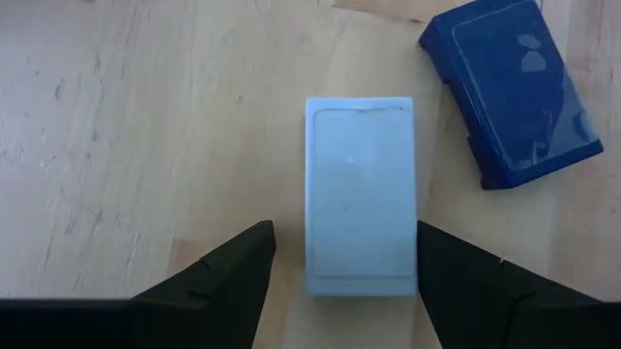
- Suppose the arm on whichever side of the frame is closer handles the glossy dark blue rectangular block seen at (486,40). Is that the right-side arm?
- Yes
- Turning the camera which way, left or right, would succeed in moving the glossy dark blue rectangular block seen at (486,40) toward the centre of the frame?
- Right
